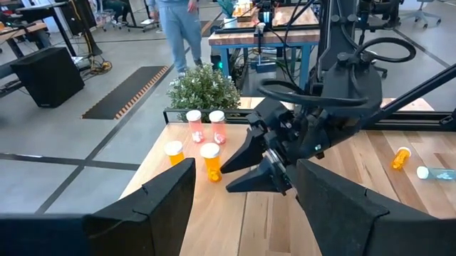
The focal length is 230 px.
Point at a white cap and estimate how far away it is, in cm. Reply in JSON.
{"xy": [209, 151], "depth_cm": 33.3}
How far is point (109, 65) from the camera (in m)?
3.642
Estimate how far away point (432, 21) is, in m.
3.883
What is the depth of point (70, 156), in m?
2.012
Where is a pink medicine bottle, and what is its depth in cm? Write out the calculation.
Location: (194, 114)
Edges: (192, 110), (197, 142)
Size in the image = √((197 − 192)² + (142 − 110)²) = 32 px
True size ≈ 6.4 cm
Depth = focal length × true size / size in the image = 230 × 6.4 / 32 = 46.0 cm
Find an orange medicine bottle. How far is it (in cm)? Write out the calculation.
Location: (404, 153)
Edges: (393, 168), (407, 147)
Size in the image = √((407 − 393)² + (168 − 147)²) = 25 px
True size ≈ 6.0 cm
Depth = focal length × true size / size in the image = 230 × 6.0 / 25 = 55.2 cm
